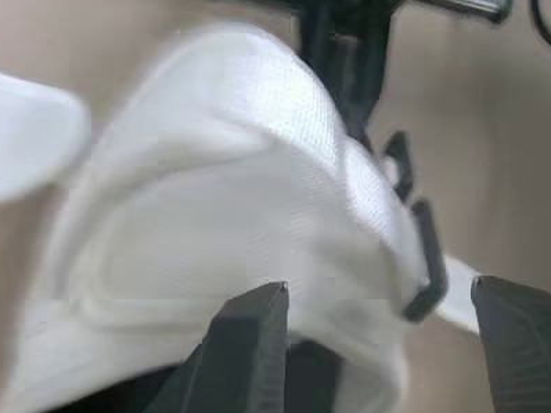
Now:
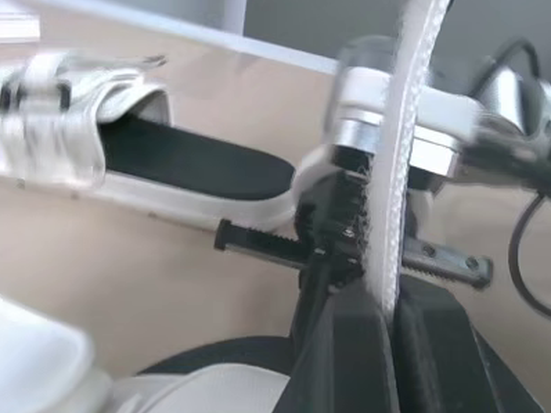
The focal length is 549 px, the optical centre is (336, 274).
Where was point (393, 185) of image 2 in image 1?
moved
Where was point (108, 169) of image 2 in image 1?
out of view
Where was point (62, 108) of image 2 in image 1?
out of view
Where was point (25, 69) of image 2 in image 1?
out of view
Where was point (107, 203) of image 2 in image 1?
out of view
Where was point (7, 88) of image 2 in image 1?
out of view
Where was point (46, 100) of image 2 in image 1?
out of view
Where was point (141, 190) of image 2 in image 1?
out of view
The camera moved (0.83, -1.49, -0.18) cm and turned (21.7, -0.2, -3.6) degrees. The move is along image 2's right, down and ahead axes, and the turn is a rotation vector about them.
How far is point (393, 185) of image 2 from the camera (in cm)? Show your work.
In image 1: it moved, so can't triangulate
Depth by eye ≈ 8.2 cm
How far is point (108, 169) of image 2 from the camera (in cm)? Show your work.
In image 1: out of view, so can't triangulate
Depth by eye ≈ 31.5 cm
